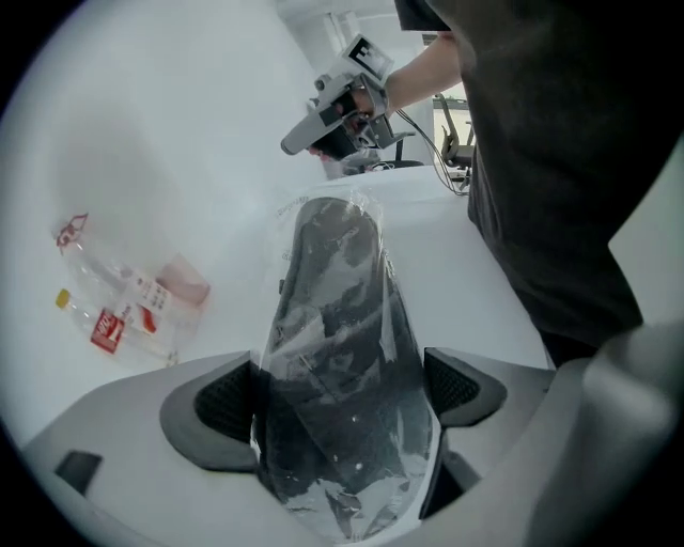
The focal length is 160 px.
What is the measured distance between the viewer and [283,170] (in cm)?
67.8

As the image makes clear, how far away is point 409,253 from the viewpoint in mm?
224

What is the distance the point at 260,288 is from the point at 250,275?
55mm

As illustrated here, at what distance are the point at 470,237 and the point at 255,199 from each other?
2.093 feet

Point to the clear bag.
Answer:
[353, 503]

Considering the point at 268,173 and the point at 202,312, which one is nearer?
the point at 202,312

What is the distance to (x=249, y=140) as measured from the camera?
457 mm

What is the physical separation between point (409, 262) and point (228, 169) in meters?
0.57

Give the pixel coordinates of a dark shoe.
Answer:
(337, 321)

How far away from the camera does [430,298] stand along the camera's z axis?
0.17 meters

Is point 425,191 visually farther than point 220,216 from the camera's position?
No

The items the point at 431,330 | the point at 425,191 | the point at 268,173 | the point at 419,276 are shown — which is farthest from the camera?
the point at 268,173

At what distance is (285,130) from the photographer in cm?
67.9

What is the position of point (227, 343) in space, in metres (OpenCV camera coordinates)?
(-0.183, 0.112, 0.211)

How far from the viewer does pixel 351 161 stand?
1119 mm

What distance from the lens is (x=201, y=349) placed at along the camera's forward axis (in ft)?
0.71

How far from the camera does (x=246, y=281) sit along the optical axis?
28.4 centimetres

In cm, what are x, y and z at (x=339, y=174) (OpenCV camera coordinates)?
(-3.2, -83.0, 124.9)

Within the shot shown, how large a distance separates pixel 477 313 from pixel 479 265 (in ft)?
0.24
